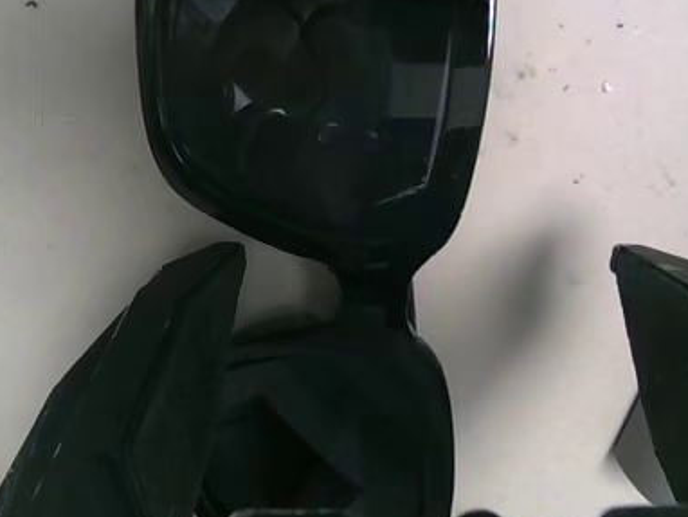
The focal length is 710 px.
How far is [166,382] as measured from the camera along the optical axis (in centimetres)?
9.1

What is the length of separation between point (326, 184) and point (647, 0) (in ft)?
0.23

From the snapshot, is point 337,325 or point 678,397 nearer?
point 678,397

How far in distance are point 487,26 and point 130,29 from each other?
0.05m

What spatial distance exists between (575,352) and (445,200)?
2.75 inches

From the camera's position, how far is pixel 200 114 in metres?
0.11

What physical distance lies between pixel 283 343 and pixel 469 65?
0.189 feet

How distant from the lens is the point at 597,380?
0.565ft

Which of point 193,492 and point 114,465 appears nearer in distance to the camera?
point 114,465

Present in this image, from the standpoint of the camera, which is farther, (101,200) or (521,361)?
(521,361)

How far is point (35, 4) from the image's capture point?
0.10 m

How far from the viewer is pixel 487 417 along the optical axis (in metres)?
0.17

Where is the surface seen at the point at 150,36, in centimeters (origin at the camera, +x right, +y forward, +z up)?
(-2.9, 10.4, 3.3)

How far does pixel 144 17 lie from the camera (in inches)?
4.08

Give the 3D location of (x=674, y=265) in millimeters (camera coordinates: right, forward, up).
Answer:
(53, 113, -1)

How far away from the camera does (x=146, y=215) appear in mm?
121

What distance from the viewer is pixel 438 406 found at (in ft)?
0.44
